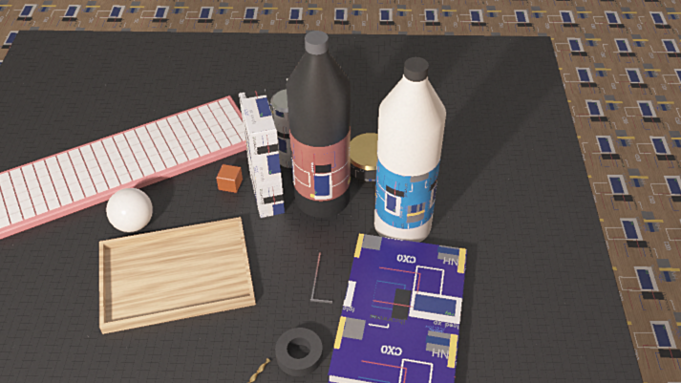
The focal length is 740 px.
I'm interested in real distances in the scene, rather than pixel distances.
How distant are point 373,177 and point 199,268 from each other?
1.024ft

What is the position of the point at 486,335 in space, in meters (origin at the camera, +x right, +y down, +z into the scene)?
(0.200, 0.197, 1.021)

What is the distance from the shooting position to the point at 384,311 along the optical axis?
1.023 metres

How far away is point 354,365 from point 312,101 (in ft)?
1.147

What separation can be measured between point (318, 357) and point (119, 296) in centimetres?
30.5

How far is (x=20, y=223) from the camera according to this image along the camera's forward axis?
1.141 meters

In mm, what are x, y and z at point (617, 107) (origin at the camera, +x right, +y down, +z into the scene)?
(905, -275, 2423)

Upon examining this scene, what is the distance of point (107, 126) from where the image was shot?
4.276 ft

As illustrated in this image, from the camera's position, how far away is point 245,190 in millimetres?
1201

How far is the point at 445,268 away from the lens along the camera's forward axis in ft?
3.510

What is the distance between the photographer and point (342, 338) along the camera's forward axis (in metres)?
0.996

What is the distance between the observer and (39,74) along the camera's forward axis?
1.400 meters

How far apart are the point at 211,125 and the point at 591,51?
1783 mm

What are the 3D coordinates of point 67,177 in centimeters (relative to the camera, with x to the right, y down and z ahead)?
(-44.0, -2.3, 120.4)

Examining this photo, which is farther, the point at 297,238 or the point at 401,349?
the point at 297,238

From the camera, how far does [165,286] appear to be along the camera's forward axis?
42.36 inches

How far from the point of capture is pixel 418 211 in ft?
3.508

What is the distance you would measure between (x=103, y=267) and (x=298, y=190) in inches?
12.05

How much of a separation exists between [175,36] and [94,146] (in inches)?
13.21
